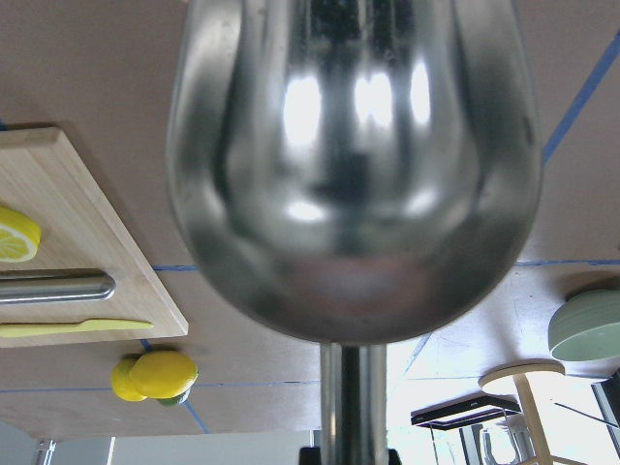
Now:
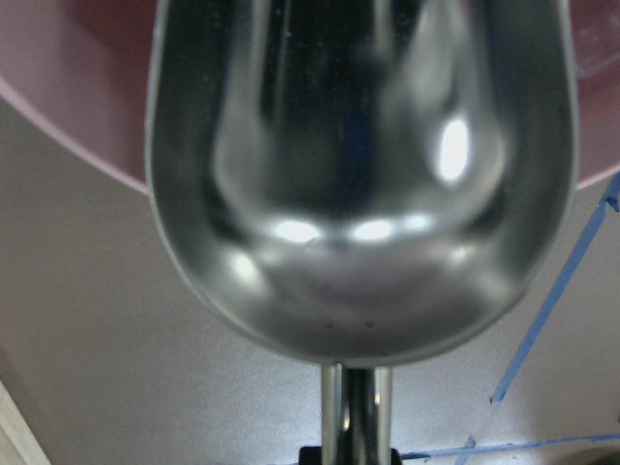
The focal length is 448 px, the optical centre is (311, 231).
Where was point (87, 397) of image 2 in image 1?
[162, 202]
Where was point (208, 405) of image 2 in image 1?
hidden
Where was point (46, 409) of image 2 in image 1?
[133, 209]
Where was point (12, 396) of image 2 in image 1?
[106, 198]
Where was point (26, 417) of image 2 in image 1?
[119, 215]
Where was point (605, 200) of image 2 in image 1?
out of view
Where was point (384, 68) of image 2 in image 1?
out of view
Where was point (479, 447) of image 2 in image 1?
hidden
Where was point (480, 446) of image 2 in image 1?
hidden
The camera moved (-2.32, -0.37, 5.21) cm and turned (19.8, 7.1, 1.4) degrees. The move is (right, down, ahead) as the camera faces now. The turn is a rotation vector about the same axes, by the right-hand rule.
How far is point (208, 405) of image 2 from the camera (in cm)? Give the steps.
Match in image 1: hidden, so can't triangulate
Estimated depth ≈ 31.0 cm
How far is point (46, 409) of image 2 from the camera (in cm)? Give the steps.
Match in image 1: (133, 209)
Lens distortion: small
With the camera's turn undone = (133, 209) rotated by (-19.8, -7.1, -1.4) degrees = (55, 377)
Shift in y = 377 - 409 = -32 px
Pixels from centre = 377 - 231 = 146 px
Depth = (focal length × move down - pixels from centre × move ahead) / shift = (448 × (-0.37) - 146 × 5.21) / (-32) = (-165.76 - 760.66) / (-32) = -926.42 / (-32) = 29.0 cm
